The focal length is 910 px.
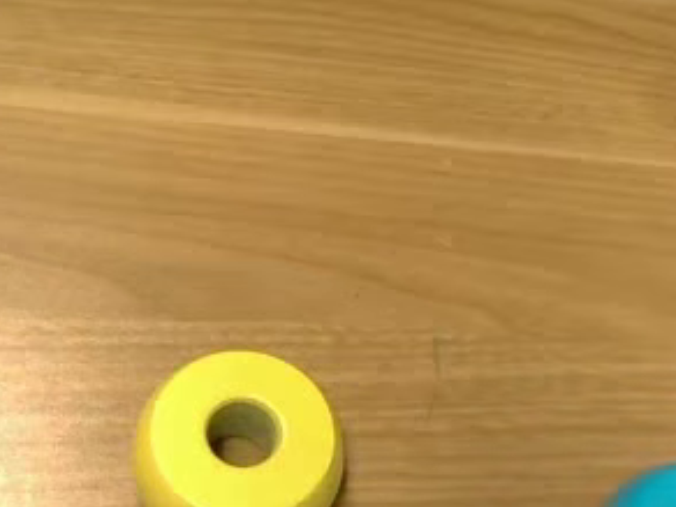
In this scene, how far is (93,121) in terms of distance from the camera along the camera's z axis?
292mm

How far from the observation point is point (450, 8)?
0.369 meters

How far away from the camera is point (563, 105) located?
1.116ft

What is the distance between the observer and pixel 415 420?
242 millimetres

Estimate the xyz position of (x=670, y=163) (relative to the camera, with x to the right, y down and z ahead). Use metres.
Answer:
(0.121, -0.033, 0.328)

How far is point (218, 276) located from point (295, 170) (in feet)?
0.169

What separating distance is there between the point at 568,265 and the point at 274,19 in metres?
0.146

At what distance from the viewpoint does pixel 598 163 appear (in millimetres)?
321

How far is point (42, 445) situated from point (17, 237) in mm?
66

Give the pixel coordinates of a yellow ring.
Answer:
(239, 457)

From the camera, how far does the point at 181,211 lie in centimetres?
27.3

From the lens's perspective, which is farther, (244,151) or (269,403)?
(244,151)

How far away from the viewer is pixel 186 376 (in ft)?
0.706

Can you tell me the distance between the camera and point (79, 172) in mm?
277

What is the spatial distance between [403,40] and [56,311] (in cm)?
17.6

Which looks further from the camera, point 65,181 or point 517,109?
point 517,109

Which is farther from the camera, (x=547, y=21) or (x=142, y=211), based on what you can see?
(x=547, y=21)

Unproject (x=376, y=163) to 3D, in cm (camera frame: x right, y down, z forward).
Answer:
(1.3, -3.0, 30.2)
